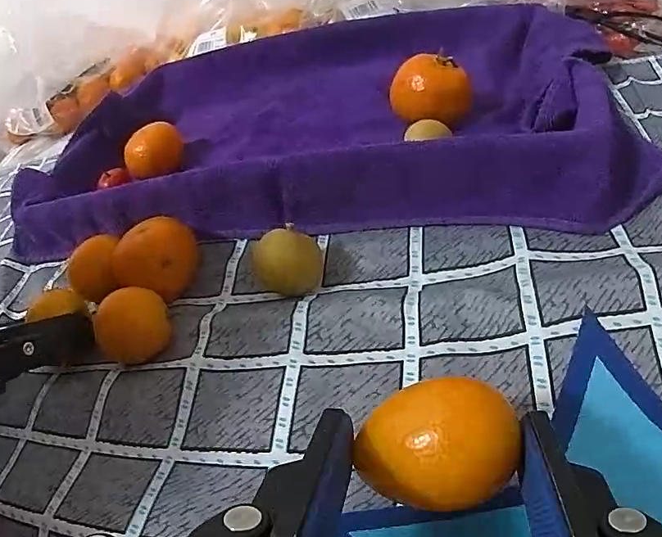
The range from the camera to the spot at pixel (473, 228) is 20.3 cm.
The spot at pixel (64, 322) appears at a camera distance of 19.0 cm.
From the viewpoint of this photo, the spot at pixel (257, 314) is 20.3 cm away.
